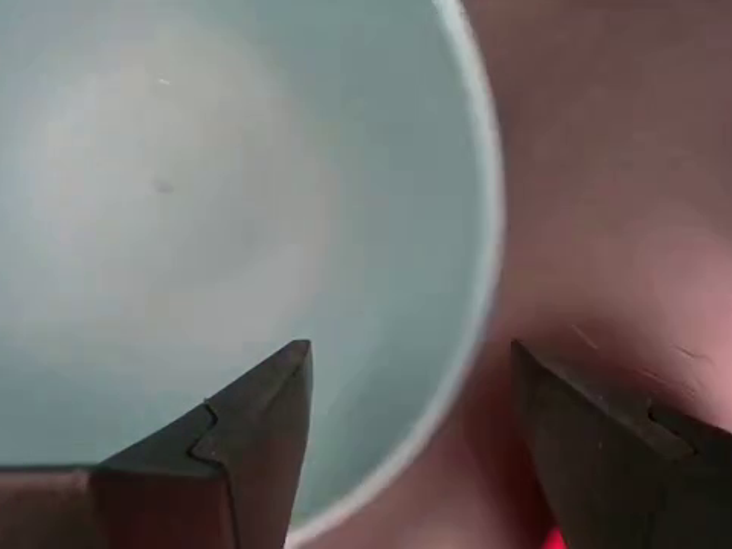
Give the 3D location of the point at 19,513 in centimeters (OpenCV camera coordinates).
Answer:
(-2.5, 1.8, 3.6)

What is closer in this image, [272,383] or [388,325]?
[272,383]

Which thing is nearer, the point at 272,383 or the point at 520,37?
the point at 272,383

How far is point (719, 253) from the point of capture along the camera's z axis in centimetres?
17.1

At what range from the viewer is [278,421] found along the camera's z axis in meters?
0.078

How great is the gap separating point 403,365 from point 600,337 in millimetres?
77

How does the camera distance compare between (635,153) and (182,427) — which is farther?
(635,153)

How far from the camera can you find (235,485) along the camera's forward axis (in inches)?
2.40

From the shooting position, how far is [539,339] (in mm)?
174

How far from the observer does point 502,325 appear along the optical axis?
171 millimetres

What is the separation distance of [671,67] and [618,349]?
0.096 meters

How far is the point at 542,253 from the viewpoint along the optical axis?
0.166 m

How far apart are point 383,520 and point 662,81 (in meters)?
0.185

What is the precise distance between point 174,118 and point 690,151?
6.32 inches

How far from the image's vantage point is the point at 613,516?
6.9 cm

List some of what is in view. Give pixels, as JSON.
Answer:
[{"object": "bowl", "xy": [153, 215]}]

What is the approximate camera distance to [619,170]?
16.0cm

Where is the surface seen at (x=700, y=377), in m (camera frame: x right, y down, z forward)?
(0.129, 0.040, 0.187)
